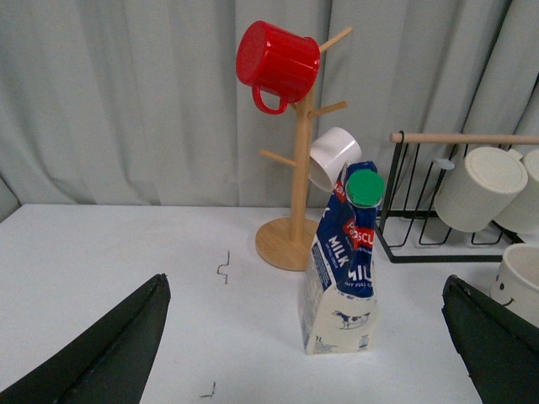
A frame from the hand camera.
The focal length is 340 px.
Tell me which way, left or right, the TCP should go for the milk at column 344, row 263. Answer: Right.
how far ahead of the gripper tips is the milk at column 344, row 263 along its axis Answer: Around 17.0 centimetres.
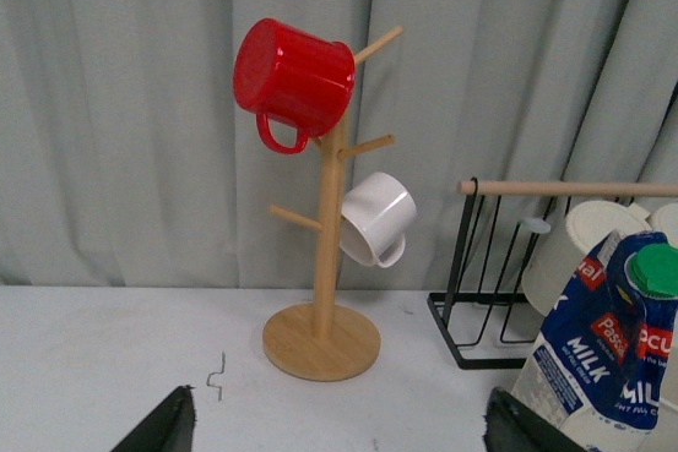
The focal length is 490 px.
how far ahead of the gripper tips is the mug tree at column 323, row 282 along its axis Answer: Around 34.2 centimetres.
